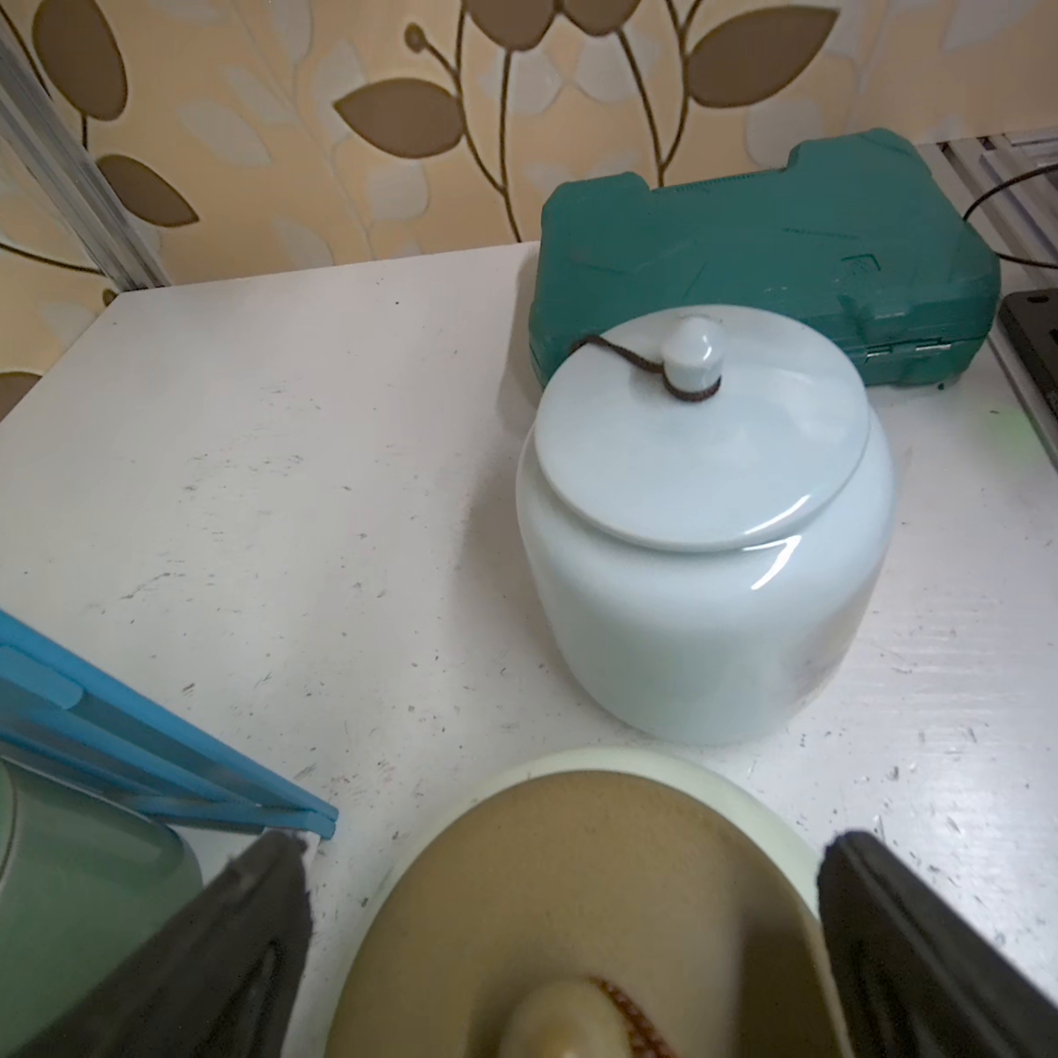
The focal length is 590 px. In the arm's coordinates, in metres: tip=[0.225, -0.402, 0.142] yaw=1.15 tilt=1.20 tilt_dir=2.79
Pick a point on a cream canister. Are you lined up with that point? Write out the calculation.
Cream canister: at (576, 926)
Going straight down, the gripper lands at: (588, 889)
Error right in the picture ≈ -0.002 m
Error up in the picture ≈ -0.005 m
Picture right, in the arm's axes = (cos(yaw), sin(yaw)) = (cos(1.15), sin(1.15)) = (0.408, 0.913)
Picture up, in the arm's axes = (-sin(yaw), cos(yaw)) = (-0.913, 0.408)
Move = error right × picture right + error up × picture up = -0.002 × (0.408, 0.913) + (-0.005) × (-0.913, 0.408) = (0.004, -0.004) m
Goal = tip + move = (0.225, -0.402) + (0.004, -0.004) = (0.229, -0.406) m
Distance to move = √(0.004² + (-0.004)²) = 0.006 m
Lined up (within 0.02 m)? 0.006 < 0.02, so yes
